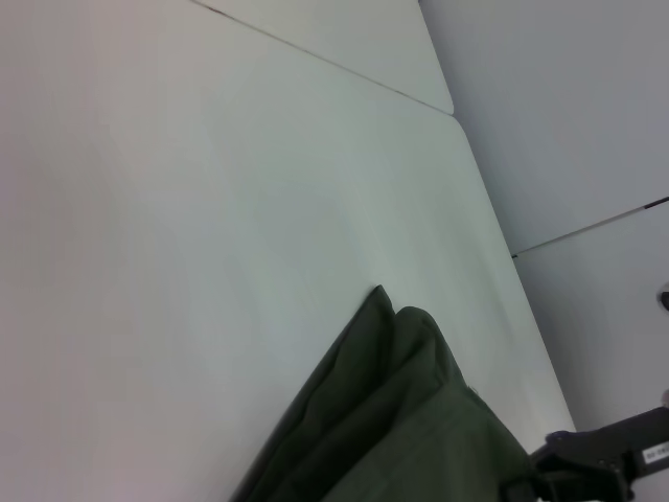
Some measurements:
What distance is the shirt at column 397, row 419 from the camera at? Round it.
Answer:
16 in, roughly.
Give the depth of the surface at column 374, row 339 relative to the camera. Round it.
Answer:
About 18 in from the camera.
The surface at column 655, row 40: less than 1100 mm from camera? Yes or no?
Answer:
Yes
